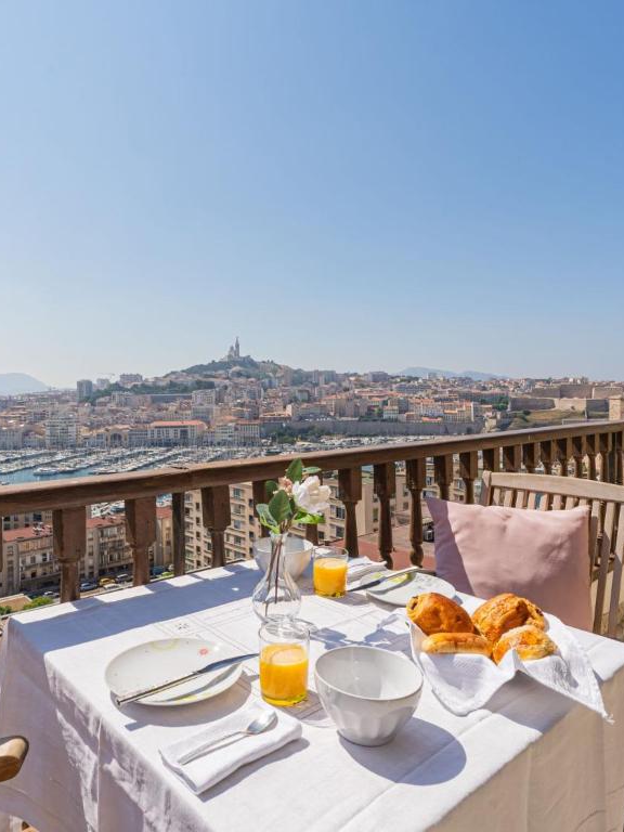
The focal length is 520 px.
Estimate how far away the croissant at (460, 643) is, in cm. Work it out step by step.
Opposite edges: (421, 643), (490, 645)
Physical span across the line of sight ≈ 12.6 cm
Apparent span = √((490 - 421)² + (645 - 643)²) = 69 px
Depth = focal length × physical span / apparent span = 520 × 12.6 / 69 = 95.0 cm
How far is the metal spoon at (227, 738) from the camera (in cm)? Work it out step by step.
Opposite edges: (180, 765), (277, 713)
Physical span across the line of sight ≈ 16.4 cm
Apparent span = √((277 - 180)² + (765 - 713)²) = 110 px
Depth = focal length × physical span / apparent span = 520 × 16.4 / 110 = 77.5 cm
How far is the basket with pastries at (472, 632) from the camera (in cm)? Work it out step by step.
Opposite edges: (410, 625), (547, 627)
Physical span across the line of sight ≈ 27.4 cm
Apparent span = √((547 - 410)² + (627 - 625)²) = 137 px
Depth = focal length × physical span / apparent span = 520 × 27.4 / 137 = 104.0 cm
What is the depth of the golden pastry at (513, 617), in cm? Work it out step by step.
Opposite edges: (474, 627), (541, 610)
Physical span across the line of sight ≈ 14.3 cm
Apparent span = √((541 - 474)² + (627 - 610)²) = 69 px
Depth = focal length × physical span / apparent span = 520 × 14.3 / 69 = 107.8 cm
